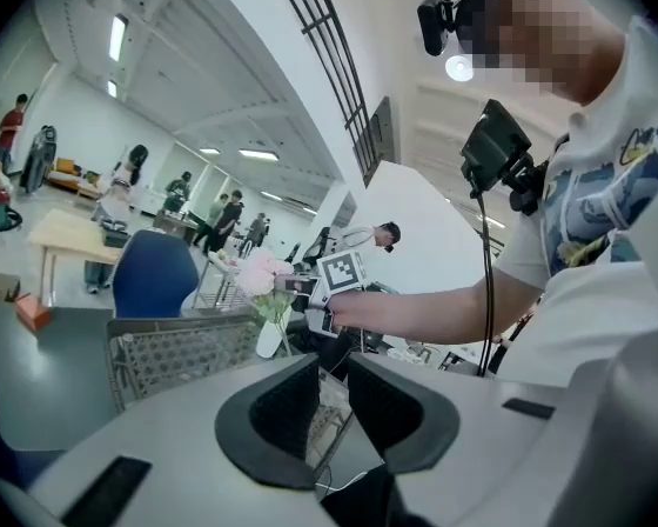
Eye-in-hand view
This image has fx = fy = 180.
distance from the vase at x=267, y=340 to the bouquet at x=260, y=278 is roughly 372 millimeters
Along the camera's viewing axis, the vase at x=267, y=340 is 570 millimeters out.
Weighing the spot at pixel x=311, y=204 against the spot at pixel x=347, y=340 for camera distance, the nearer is the spot at pixel x=347, y=340.
